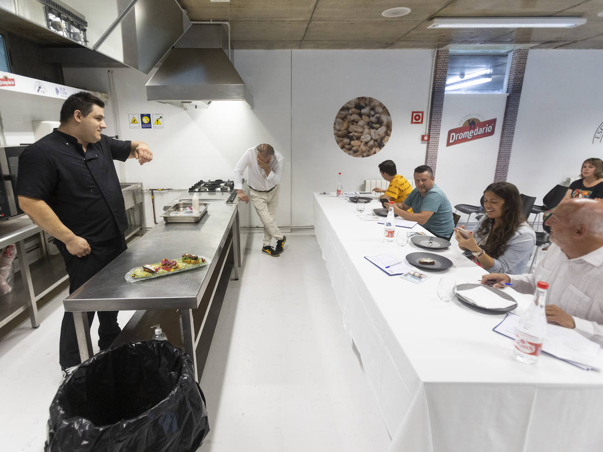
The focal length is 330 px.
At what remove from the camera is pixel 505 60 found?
5.32 m

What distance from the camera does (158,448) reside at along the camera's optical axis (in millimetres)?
1150

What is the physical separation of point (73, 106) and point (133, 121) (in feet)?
11.1

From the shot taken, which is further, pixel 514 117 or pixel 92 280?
pixel 514 117

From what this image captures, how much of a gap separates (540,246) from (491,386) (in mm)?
3972

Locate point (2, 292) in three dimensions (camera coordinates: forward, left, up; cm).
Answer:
(290, 261, -58)

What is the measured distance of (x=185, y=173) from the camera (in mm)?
5285

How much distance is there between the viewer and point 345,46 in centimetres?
486

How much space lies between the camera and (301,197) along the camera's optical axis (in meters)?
5.57

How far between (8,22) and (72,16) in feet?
7.50

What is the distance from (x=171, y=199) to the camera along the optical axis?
5292 mm

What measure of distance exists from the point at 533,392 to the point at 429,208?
2258mm

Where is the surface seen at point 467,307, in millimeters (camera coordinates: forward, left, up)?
(1647, -819, -401)

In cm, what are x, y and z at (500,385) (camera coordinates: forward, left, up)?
(117, -70, -56)

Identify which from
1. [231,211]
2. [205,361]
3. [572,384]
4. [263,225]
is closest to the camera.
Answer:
[572,384]

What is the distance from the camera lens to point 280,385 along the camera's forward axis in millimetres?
2287

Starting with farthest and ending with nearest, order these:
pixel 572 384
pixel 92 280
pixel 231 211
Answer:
1. pixel 231 211
2. pixel 92 280
3. pixel 572 384

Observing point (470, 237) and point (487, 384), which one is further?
point (470, 237)

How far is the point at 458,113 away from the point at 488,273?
4.18 metres

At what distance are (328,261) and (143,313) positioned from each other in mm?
1866

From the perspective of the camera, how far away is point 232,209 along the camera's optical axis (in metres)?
3.47

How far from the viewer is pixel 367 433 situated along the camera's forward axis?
1.92m

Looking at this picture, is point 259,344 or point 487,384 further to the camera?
point 259,344
